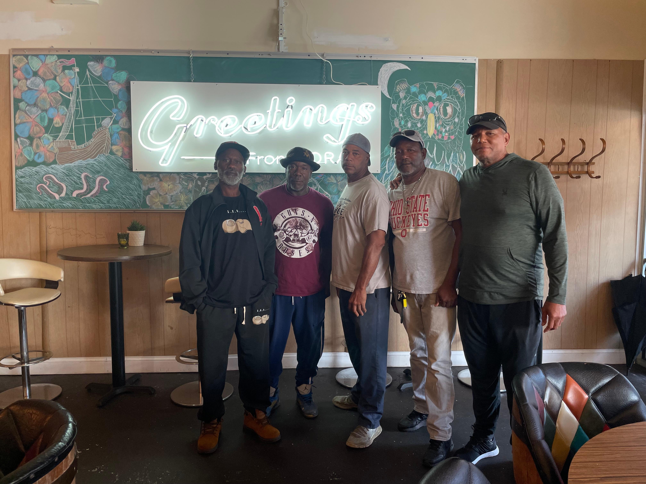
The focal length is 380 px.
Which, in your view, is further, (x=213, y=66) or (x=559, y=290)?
(x=213, y=66)

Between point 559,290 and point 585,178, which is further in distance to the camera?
point 585,178

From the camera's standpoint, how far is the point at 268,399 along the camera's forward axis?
236 cm

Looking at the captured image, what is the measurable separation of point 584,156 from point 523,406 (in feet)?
9.69

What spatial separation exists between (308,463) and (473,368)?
1.05 meters

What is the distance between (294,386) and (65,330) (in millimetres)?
2015

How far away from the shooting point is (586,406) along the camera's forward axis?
1310 millimetres

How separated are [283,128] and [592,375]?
265cm

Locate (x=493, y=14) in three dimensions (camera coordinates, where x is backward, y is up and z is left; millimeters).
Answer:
(-3207, 1938, -1453)

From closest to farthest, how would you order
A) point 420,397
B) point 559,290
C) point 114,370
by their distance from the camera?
point 559,290, point 420,397, point 114,370

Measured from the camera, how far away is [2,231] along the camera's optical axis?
313 cm

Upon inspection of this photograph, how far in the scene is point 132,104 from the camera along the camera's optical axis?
120 inches

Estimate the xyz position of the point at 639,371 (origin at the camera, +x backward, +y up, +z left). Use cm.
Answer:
(-325, -112, -272)

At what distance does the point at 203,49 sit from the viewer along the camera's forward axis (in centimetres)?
310

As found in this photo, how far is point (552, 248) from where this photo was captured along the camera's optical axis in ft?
6.14

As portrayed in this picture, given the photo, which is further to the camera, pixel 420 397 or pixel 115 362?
pixel 115 362

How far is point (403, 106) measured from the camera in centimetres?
322

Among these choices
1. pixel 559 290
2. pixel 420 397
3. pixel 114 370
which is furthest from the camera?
pixel 114 370

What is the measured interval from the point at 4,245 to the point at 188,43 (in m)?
2.26

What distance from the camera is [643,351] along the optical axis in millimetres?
3369

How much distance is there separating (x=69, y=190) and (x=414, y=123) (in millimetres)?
2923

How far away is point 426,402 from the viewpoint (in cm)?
231

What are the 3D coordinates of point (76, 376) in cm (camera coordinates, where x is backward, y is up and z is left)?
(-316, -113, 207)
